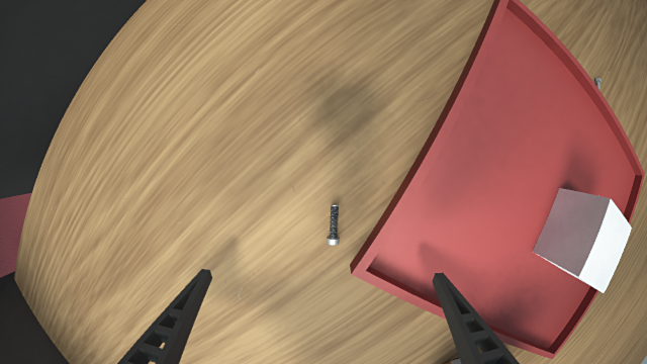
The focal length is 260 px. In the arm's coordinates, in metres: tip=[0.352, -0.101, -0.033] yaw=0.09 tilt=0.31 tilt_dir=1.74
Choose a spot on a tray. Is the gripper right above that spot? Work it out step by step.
Tray: pixel (504, 186)
Spot straight below the gripper: (324, 249)
Gap right in the image ≈ 0.120 m
Gap up in the image ≈ 0.042 m
Image right, in the arm's axes = (cos(yaw), sin(yaw)) = (cos(0.09), sin(0.09)) = (0.996, 0.090)
Image up, in the arm's axes = (-sin(yaw), cos(yaw)) = (-0.090, 0.996)
Move = gap right · image right + gap up · image up = 0.120 · (0.996, 0.090) + 0.042 · (-0.090, 0.996) = (0.116, 0.053) m
Goal = tip + move = (0.352, -0.101) + (0.116, 0.053) = (0.468, -0.048) m
Length of the move = √(0.116² + 0.053²) = 0.128 m
Lined up (within 0.02 m)? 0.128 ≥ 0.02, so no
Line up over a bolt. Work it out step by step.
Bolt: pixel (334, 225)
Spot straight below the gripper: (324, 249)
Gap right in the image ≈ 0.006 m
Gap up in the image ≈ 0.018 m
Image right, in the arm's axes = (cos(yaw), sin(yaw)) = (cos(0.09), sin(0.09)) = (0.996, 0.090)
Image up, in the arm's axes = (-sin(yaw), cos(yaw)) = (-0.090, 0.996)
Move = gap right · image right + gap up · image up = 0.006 · (0.996, 0.090) + 0.018 · (-0.090, 0.996) = (0.004, 0.018) m
Goal = tip + move = (0.352, -0.101) + (0.004, 0.018) = (0.356, -0.083) m
Length of the move = √(0.004² + 0.018²) = 0.018 m
Lined up to begin with (within 0.02 m)? 0.018 < 0.02, so yes
